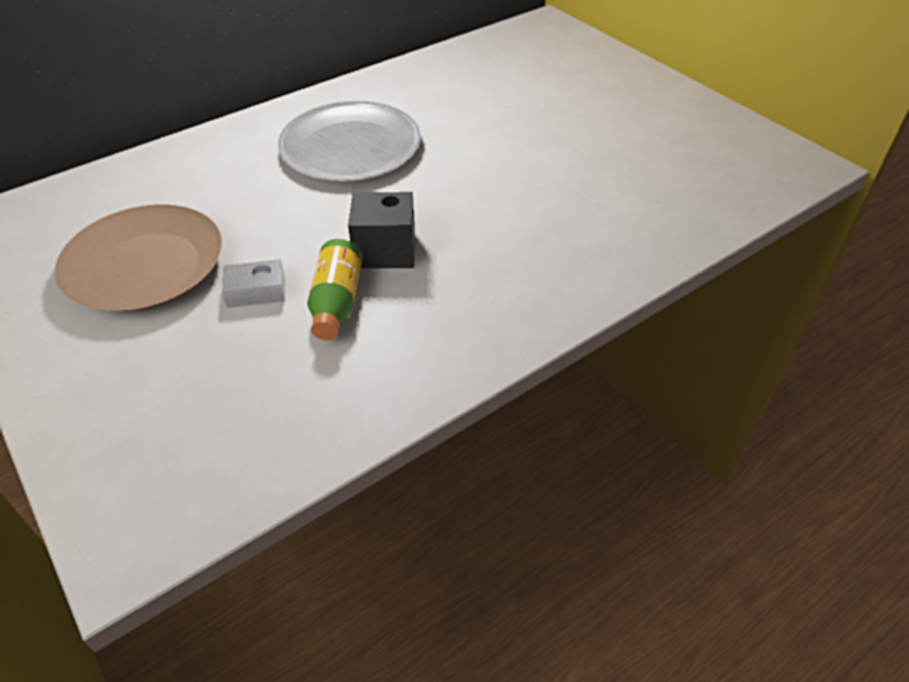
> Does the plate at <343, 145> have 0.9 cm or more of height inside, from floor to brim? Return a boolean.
true
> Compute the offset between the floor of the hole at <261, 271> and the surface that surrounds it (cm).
0.6 cm
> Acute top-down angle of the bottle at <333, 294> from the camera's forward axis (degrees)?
3°
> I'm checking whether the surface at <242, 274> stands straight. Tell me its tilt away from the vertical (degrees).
90°
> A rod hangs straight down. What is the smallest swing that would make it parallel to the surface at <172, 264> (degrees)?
90°
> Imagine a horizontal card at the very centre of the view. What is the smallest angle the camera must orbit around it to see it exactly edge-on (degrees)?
47°
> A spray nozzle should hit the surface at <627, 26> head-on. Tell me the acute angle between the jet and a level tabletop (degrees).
0°
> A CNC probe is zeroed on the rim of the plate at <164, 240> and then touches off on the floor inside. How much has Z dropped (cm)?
2.2 cm
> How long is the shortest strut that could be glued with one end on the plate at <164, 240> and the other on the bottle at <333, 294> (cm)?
12.3 cm
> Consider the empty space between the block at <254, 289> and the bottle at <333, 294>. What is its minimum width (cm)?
3.6 cm
